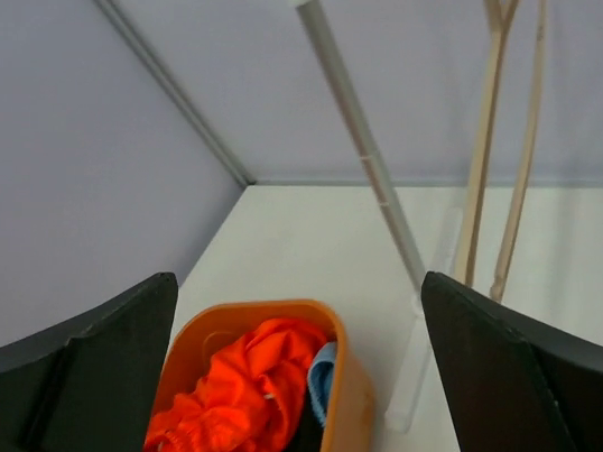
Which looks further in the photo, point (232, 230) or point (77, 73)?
point (232, 230)

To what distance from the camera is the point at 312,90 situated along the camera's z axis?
79.5 centimetres

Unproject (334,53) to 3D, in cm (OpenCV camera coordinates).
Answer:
(2.8, -14.4, 36.5)

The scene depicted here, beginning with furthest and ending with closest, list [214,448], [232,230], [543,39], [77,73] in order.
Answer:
[232,230]
[77,73]
[543,39]
[214,448]

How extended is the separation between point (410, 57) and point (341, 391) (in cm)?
48.3

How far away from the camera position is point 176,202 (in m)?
0.99

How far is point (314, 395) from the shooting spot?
498 mm

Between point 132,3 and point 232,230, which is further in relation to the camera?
point 232,230

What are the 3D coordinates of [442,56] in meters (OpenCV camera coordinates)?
(0.203, -0.244, 0.628)

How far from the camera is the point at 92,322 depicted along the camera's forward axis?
0.10m

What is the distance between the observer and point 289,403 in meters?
0.50

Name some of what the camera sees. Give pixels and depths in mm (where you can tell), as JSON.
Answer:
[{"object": "pole", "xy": [355, 130], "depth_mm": 418}, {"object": "beige hanger", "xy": [485, 134]}, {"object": "basket", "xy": [350, 399], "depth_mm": 488}]

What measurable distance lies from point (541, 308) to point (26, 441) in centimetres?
62.8

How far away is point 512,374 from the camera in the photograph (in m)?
0.09

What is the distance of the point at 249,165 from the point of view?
1.10 meters

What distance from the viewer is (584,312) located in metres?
0.55

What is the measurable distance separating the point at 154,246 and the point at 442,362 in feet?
2.96

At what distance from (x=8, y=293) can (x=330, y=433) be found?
0.62 metres
